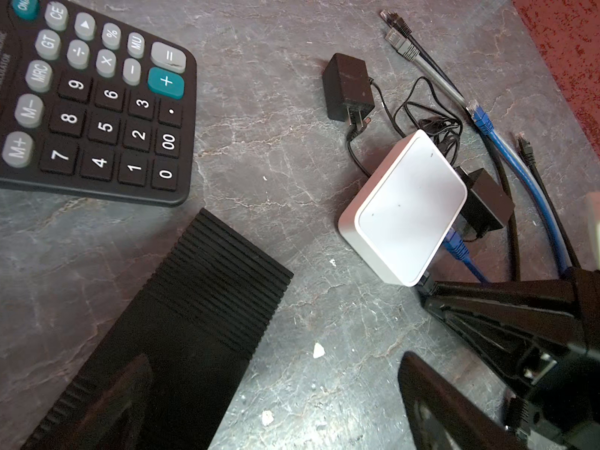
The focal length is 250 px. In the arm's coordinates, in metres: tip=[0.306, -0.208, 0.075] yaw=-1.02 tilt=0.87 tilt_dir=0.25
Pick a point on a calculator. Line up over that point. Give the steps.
Calculator: pixel (57, 97)
Where the gripper would land: (244, 357)
Gap right in the picture ≈ -0.111 m
Gap up in the picture ≈ 0.125 m
Picture right, in the arm's axes = (cos(yaw), sin(yaw)) = (cos(-1.02), sin(-1.02)) = (0.523, -0.852)
Picture up, in the arm's axes = (-sin(yaw), cos(yaw)) = (0.852, 0.523)
Move = gap right · picture right + gap up · picture up = -0.111 · (0.523, -0.852) + 0.125 · (0.852, 0.523) = (0.048, 0.160) m
Target = tip + move = (0.306, -0.208) + (0.048, 0.160) = (0.354, -0.048) m
Distance to move = √(0.048² + 0.160²) = 0.167 m
Lined up before the move (within 0.02 m)? 0.167 ≥ 0.02, so no
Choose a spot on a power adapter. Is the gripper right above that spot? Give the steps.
Power adapter: pixel (345, 78)
Where the gripper would land: (244, 357)
Gap right in the picture ≈ 0.082 m
Gap up in the picture ≈ 0.203 m
Picture right, in the arm's axes = (cos(yaw), sin(yaw)) = (cos(-1.02), sin(-1.02)) = (0.523, -0.852)
Picture up, in the arm's axes = (-sin(yaw), cos(yaw)) = (0.852, 0.523)
Move = gap right · picture right + gap up · picture up = 0.082 · (0.523, -0.852) + 0.203 · (0.852, 0.523) = (0.216, 0.036) m
Target = tip + move = (0.306, -0.208) + (0.216, 0.036) = (0.522, -0.172) m
Distance to move = √(0.216² + 0.036²) = 0.219 m
Lined up (within 0.02 m)? 0.219 ≥ 0.02, so no
